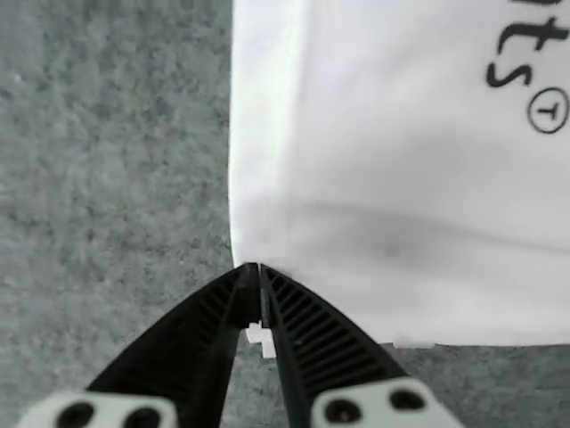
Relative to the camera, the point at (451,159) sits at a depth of 0.115 m.
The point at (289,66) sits 0.105 m from the camera.
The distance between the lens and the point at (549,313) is 0.138 m.
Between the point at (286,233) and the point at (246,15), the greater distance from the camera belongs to the point at (286,233).
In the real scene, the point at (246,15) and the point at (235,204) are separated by 0.052 m, point to point.
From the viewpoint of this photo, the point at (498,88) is 0.108 m away.
